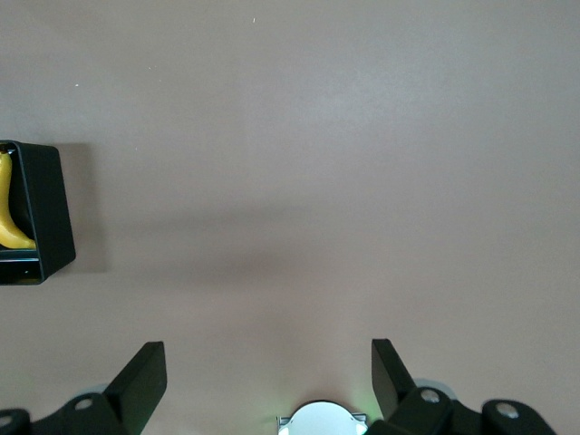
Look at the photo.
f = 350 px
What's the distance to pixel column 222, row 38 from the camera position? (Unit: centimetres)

59.8 centimetres

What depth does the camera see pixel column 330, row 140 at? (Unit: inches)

24.5 inches

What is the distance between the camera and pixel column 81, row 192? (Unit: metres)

0.666 metres

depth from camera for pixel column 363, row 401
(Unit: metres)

0.726 metres

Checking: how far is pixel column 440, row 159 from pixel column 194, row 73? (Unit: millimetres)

459 millimetres

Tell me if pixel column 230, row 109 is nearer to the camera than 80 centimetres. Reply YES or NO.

YES

